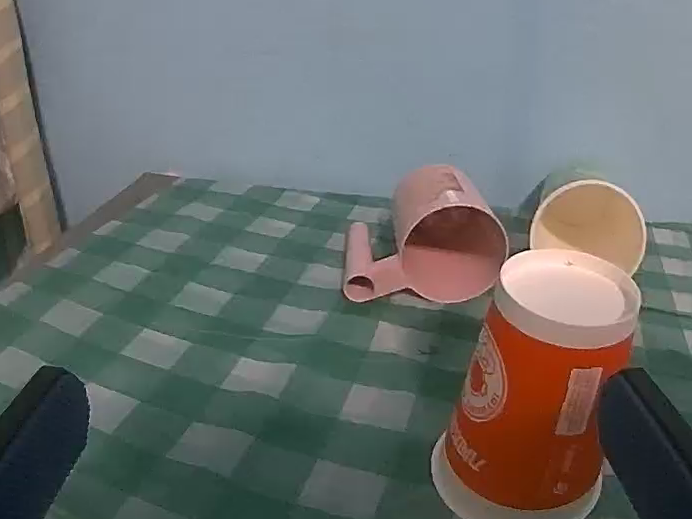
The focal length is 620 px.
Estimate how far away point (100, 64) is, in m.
0.605
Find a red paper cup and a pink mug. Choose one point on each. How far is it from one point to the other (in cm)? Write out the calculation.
Red paper cup: pixel (518, 462), depth ≈ 23.0 cm
Pink mug: pixel (451, 255), depth ≈ 44.4 cm
Difference in the image plane ≈ 6.6 cm
Depth difference = 44.4 - 23.0 = 21.4 cm
Distance = √(difference in the image plane² + depth difference²) = √(6.6² + 21.4²) = 22.4 cm
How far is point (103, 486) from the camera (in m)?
0.255
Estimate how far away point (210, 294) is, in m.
0.421
